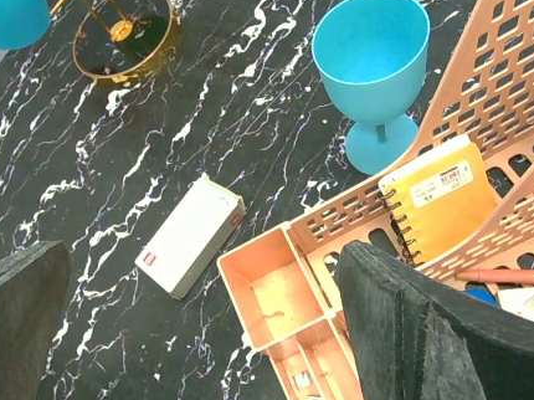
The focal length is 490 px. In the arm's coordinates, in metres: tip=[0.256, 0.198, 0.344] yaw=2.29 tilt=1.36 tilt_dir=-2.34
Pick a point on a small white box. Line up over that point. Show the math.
Small white box: at (209, 213)
Going straight down, the gripper lands at: (349, 371)
Error right in the image ≈ -0.115 m
Error up in the image ≈ 0.153 m
Image right, in the arm's axes = (cos(yaw), sin(yaw)) = (cos(2.29), sin(2.29)) = (-0.659, 0.752)
Image up, in the arm's axes = (-sin(yaw), cos(yaw)) = (-0.752, -0.659)
Move = error right * image right + error up * image up = -0.115 * (-0.659, 0.752) + 0.153 * (-0.752, -0.659) = (-0.039, -0.187) m
Target = tip + move = (0.256, 0.198) + (-0.039, -0.187) = (0.217, 0.011) m
Distance to move = sqrt((-0.039)^2 + (-0.187)^2) = 0.191 m
Lined up to begin with (within 0.02 m)? 0.191 >= 0.02, so no
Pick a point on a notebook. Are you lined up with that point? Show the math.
Notebook: at (438, 196)
Going straight down, the gripper lands at: (349, 371)
Error right in the image ≈ 0.095 m
Error up in the image ≈ 0.119 m
Image right, in the arm's axes = (cos(yaw), sin(yaw)) = (cos(2.29), sin(2.29)) = (-0.659, 0.752)
Image up, in the arm's axes = (-sin(yaw), cos(yaw)) = (-0.752, -0.659)
Move = error right * image right + error up * image up = 0.095 * (-0.659, 0.752) + 0.119 * (-0.752, -0.659) = (-0.152, -0.007) m
Target = tip + move = (0.256, 0.198) + (-0.152, -0.007) = (0.104, 0.191) m
Distance to move = sqrt((-0.152)^2 + (-0.007)^2) = 0.152 m
Lined up (within 0.02 m)? 0.152 >= 0.02, so no
